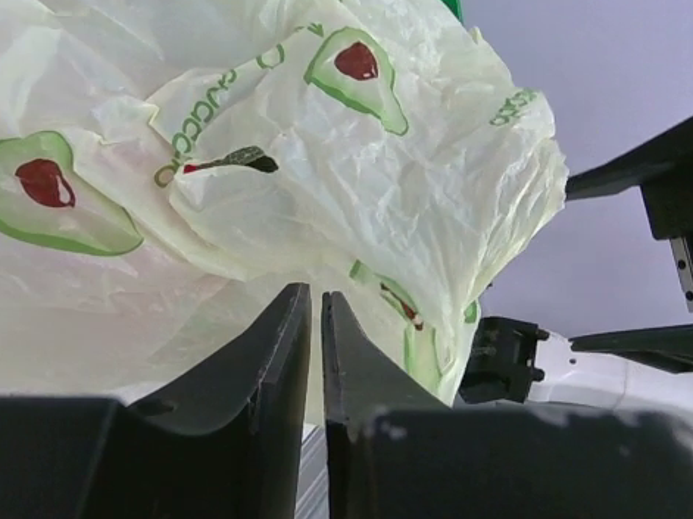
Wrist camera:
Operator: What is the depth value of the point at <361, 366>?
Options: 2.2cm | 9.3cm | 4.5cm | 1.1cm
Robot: 9.3cm
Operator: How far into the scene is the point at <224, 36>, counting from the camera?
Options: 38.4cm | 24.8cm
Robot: 24.8cm
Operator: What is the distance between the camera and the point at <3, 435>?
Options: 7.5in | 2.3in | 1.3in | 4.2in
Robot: 1.3in
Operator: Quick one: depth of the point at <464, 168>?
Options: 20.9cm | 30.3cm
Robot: 20.9cm
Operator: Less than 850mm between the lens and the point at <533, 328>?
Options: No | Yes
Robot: Yes
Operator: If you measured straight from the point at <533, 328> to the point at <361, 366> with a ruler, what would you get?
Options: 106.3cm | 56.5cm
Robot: 56.5cm
